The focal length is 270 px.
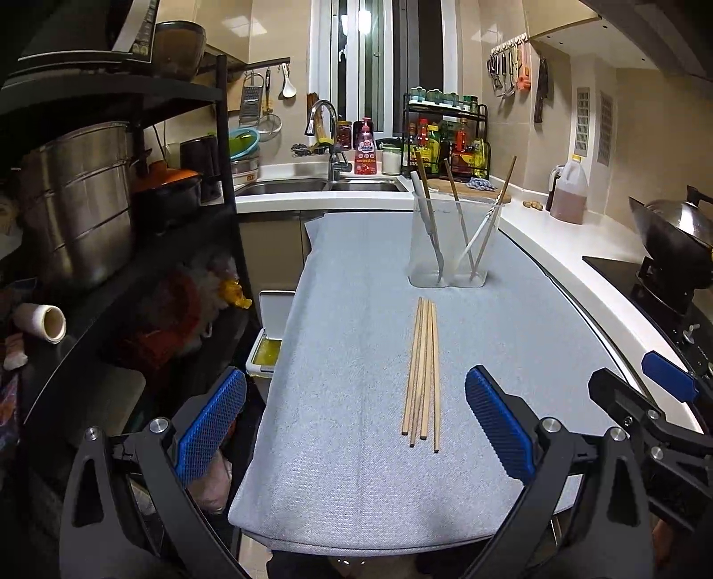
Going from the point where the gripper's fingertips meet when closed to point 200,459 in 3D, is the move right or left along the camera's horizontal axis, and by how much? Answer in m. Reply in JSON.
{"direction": "left", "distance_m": 0.049}

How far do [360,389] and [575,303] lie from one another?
434mm

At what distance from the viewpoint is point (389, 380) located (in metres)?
0.290

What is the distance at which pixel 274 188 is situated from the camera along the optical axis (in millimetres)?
1119

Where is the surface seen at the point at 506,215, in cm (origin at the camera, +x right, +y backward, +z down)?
(44.3, -70.6, -21.9)

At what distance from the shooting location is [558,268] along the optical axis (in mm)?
449

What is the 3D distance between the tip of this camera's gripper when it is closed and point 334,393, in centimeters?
16.4

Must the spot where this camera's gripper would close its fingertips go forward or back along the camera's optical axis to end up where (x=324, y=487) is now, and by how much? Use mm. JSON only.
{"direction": "forward", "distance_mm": 53}

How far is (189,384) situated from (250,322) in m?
0.366

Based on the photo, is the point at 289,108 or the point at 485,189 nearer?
the point at 485,189

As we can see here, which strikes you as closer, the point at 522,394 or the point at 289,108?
the point at 522,394

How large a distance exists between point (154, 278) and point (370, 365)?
437mm

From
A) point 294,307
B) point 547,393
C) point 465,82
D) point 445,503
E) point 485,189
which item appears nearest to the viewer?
point 445,503

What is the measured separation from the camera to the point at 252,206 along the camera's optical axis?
80.7 cm

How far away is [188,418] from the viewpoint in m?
0.068

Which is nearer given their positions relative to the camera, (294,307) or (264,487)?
(264,487)

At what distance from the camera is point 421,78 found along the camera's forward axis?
3.585 feet

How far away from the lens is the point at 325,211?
0.828m

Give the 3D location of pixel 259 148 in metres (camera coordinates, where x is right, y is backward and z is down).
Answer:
(-0.496, -1.193, -0.710)

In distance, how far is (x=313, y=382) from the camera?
0.287 metres

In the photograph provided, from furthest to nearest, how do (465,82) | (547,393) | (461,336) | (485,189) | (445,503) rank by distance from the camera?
(465,82) > (485,189) > (461,336) > (547,393) > (445,503)

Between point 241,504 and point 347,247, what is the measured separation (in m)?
0.514

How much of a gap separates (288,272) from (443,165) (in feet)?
2.847

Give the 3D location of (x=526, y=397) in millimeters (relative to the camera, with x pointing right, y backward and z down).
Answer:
(194, -255, 124)

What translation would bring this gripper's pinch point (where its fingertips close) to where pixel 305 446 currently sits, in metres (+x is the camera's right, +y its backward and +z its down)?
(-0.047, -0.088, 0.109)

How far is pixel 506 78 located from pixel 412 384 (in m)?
1.258

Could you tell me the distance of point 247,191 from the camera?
105.5 cm
